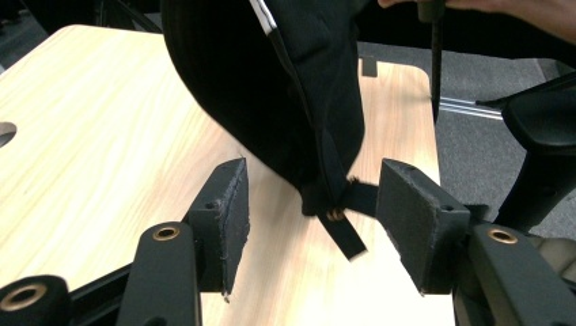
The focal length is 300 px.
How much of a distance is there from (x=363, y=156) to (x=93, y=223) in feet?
0.938

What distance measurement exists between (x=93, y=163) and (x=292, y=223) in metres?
0.230

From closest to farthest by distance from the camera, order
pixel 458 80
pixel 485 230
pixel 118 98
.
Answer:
1. pixel 485 230
2. pixel 118 98
3. pixel 458 80

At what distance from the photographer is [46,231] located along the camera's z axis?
0.900 ft

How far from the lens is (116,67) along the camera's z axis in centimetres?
42.9

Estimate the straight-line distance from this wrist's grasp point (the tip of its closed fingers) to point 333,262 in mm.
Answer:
175

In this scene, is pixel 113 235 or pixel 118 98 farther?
pixel 118 98

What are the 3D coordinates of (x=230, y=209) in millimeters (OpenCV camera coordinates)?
(-15, 13, 79)

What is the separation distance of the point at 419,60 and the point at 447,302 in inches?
60.10

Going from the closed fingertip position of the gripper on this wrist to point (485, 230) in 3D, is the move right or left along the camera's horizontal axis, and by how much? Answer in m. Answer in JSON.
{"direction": "right", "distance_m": 0.035}

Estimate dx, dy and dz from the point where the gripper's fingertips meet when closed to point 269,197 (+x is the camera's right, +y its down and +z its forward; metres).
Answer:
(-0.028, 0.029, 0.189)

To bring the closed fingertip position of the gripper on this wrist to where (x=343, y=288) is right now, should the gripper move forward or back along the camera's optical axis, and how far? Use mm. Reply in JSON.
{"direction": "forward", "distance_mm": 137}

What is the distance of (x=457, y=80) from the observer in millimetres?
1488

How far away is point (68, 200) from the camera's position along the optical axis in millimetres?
295

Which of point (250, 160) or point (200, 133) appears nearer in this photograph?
point (250, 160)

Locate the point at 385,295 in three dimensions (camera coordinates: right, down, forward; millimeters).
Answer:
(83, 113, 247)

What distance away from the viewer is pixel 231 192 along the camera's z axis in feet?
0.272

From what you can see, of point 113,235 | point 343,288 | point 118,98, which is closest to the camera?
point 343,288

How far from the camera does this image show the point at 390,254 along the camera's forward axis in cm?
26.8

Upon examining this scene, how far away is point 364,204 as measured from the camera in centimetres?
19.7

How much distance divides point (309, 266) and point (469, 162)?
1163 mm

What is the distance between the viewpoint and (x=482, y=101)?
139.7 cm

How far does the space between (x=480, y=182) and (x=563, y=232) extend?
0.278 meters

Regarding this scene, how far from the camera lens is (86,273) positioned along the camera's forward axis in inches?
9.92

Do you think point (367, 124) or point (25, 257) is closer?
point (25, 257)

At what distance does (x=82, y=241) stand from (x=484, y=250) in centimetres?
31.5

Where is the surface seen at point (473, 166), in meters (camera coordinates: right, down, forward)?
(0.742, 0.016, 1.161)
